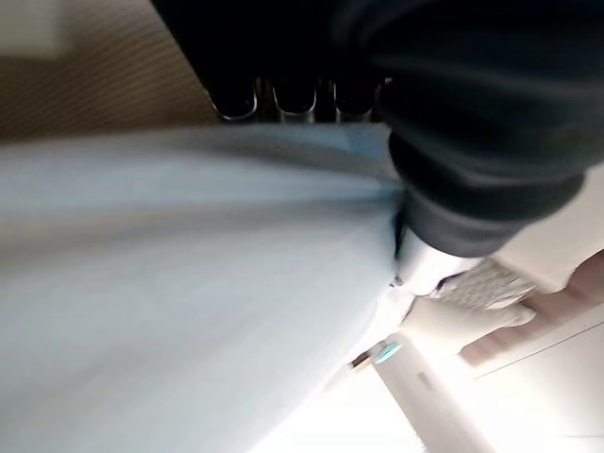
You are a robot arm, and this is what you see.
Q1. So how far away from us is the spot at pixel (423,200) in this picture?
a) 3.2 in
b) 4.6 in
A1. a

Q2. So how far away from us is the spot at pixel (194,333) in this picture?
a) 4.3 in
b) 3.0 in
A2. a

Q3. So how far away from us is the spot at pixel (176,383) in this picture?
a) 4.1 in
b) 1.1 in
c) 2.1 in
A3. a

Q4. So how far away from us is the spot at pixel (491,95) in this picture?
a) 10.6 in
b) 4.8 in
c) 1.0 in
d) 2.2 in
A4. d

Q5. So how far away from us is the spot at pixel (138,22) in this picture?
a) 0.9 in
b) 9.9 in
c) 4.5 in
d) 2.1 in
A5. c

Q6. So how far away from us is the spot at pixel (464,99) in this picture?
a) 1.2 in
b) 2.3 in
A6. b

